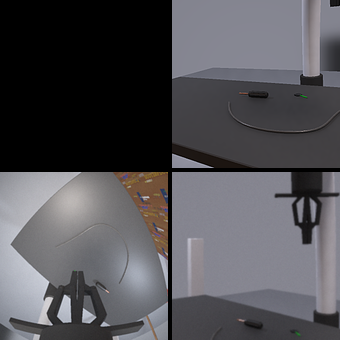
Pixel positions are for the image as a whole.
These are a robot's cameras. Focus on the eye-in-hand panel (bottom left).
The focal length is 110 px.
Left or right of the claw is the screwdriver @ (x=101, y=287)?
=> right
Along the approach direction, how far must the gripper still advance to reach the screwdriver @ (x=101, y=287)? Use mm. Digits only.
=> 237
